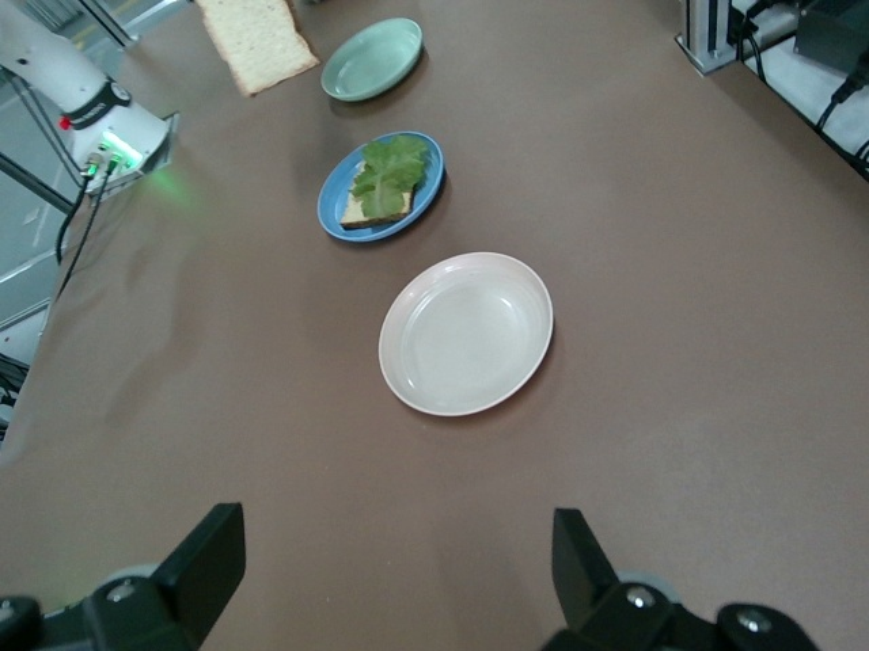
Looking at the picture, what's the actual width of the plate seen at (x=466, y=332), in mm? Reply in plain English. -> For the plate seen at (x=466, y=332), the width is 195 mm.
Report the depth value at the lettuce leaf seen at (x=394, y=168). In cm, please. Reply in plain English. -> The lettuce leaf seen at (x=394, y=168) has a depth from the camera of 72.4 cm.
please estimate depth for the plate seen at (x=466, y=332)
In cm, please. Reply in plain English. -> The plate seen at (x=466, y=332) has a depth from the camera of 57.9 cm.
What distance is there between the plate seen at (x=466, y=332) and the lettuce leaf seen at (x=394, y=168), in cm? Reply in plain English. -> Going straight from the plate seen at (x=466, y=332) to the lettuce leaf seen at (x=394, y=168) covers 28.3 cm.
